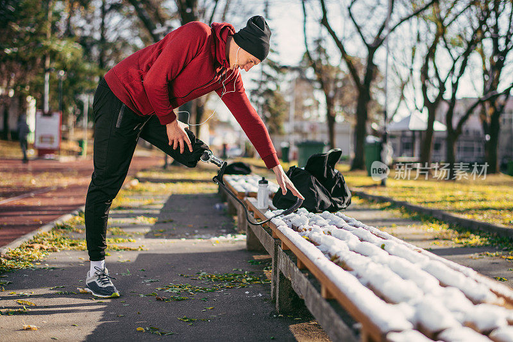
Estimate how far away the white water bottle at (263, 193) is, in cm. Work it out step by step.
Endpoints: (263, 177), (263, 209)
Physical size ≈ 33.4 cm
Size in pixels = 209 - 177 = 32 px
Focal length ≈ 460 px
Distance = focal length · physical size / size in pixels = 460 · 33.4 / 32 = 480.1 cm
